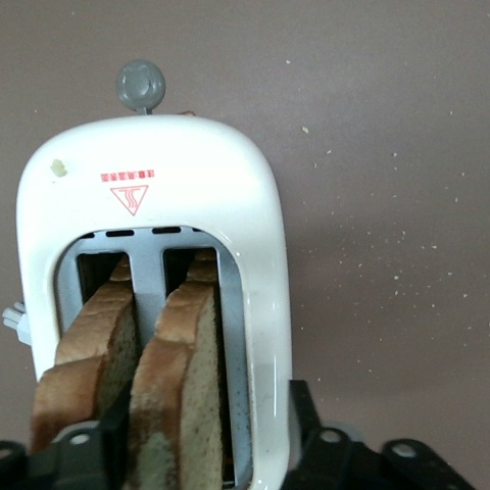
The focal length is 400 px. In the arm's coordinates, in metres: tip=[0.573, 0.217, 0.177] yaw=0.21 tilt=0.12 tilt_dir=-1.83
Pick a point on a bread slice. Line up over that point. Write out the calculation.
Bread slice: pixel (176, 446)
Where the gripper would land: (220, 385)
Error right in the image: about -0.010 m
Error up in the image: about 0.003 m
Image right, in the arm's axes = (cos(yaw), sin(yaw)) = (cos(0.21), sin(0.21)) = (0.978, 0.208)
Image up, in the arm's axes = (-sin(yaw), cos(yaw)) = (-0.208, 0.978)
Move = error right * image right + error up * image up = -0.010 * (0.978, 0.208) + 0.003 * (-0.208, 0.978) = (-0.010, 0.001) m
Target = tip + move = (0.573, 0.217) + (-0.010, 0.001) = (0.563, 0.218) m
Distance to move = sqrt((-0.010)^2 + 0.001^2) = 0.010 m
Lined up before moving (within 0.02 m)? 0.010 < 0.02, so yes
